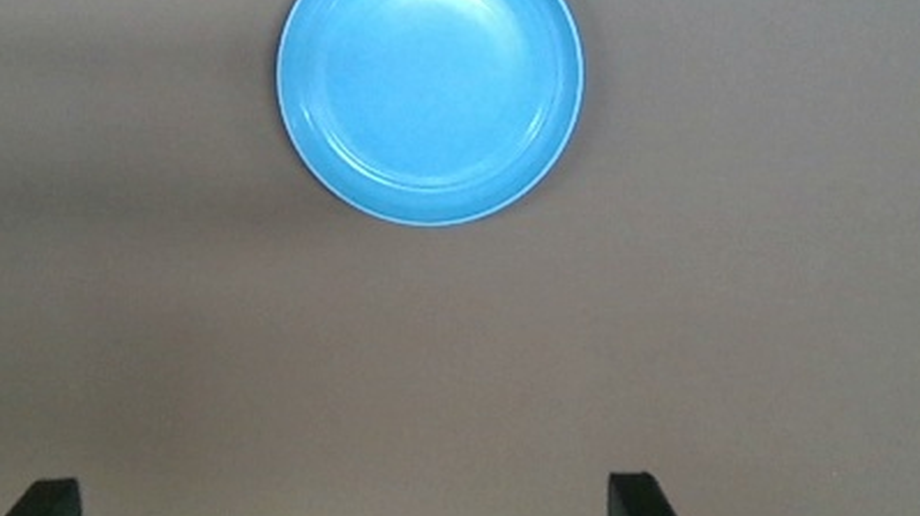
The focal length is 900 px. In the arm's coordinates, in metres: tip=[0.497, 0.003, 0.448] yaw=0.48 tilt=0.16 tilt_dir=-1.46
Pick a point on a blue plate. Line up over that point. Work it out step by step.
Blue plate: at (430, 49)
Going straight down, the gripper lands at: (419, 79)
Offset right in the picture ≈ 0.007 m
Offset up in the picture ≈ 0.020 m
Picture right, in the arm's axes = (cos(yaw), sin(yaw)) = (cos(0.48), sin(0.48)) = (0.887, 0.462)
Picture up, in the arm's axes = (-sin(yaw), cos(yaw)) = (-0.462, 0.887)
Move = offset right × picture right + offset up × picture up = 0.007 × (0.887, 0.462) + 0.020 × (-0.462, 0.887) = (-0.003, 0.021) m
Goal = tip + move = (0.497, 0.003) + (-0.003, 0.021) = (0.494, 0.024) m
Distance to move = √((-0.003)² + 0.021²) = 0.021 m
Lined up before moving (within 0.02 m)? 0.021 ≥ 0.02, so no
